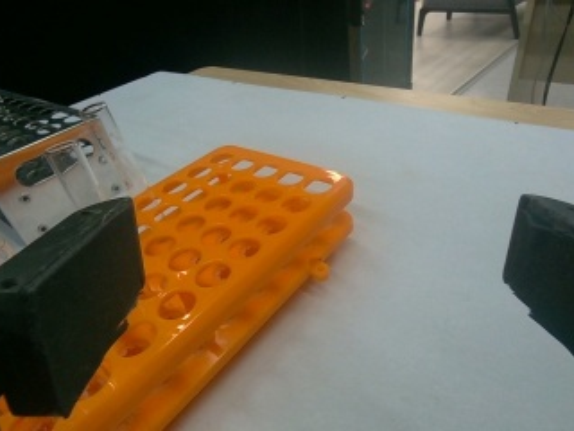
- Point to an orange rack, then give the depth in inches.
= 221,243, 8.9 inches
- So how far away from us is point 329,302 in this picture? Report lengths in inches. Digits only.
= 9.1
